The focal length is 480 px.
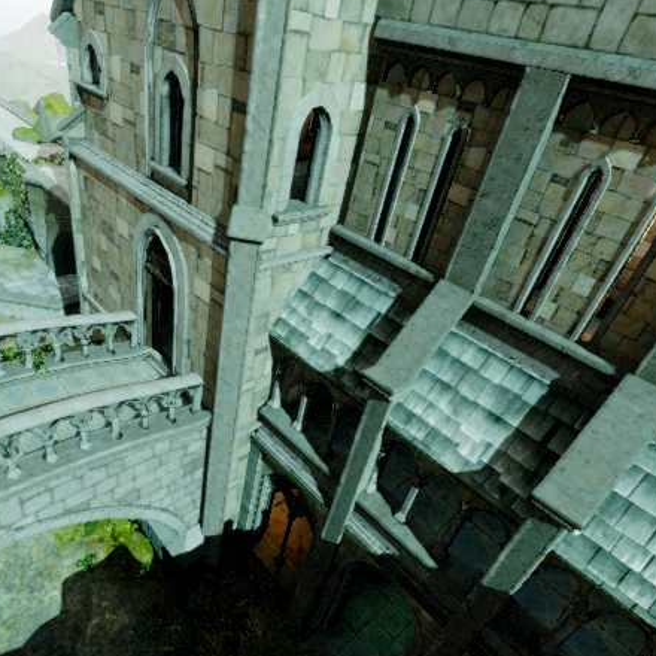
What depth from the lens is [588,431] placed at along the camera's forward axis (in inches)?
288

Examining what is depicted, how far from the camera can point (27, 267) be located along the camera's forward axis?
24524 millimetres

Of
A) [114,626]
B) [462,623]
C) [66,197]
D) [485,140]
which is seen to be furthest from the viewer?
[66,197]

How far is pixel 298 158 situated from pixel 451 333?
9.94m

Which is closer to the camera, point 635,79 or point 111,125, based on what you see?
point 635,79

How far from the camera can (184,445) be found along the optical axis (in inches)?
436

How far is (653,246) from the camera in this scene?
708 centimetres

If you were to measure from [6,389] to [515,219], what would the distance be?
11014 millimetres

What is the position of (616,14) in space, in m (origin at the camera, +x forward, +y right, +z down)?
(6.60, 3.49, -3.83)

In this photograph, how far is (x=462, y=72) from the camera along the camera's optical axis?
8122 millimetres

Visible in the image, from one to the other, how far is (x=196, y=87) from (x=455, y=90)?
452 cm

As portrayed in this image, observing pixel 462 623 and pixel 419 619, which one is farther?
pixel 419 619

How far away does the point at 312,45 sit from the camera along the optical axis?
8.02 meters

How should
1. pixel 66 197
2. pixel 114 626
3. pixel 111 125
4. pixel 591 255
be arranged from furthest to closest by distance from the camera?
pixel 66 197 > pixel 114 626 > pixel 111 125 > pixel 591 255

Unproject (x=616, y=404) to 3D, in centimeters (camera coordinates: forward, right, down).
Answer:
(734, 408, 113)

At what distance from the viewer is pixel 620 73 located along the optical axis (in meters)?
6.68

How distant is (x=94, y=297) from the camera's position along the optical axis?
14639 mm

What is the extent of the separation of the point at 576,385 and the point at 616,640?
5.96 metres

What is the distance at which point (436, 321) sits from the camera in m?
8.79

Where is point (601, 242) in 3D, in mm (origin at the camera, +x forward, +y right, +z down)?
(7500, 3884, -1200)

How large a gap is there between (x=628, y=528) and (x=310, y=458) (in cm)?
607

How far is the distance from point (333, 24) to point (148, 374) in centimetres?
895
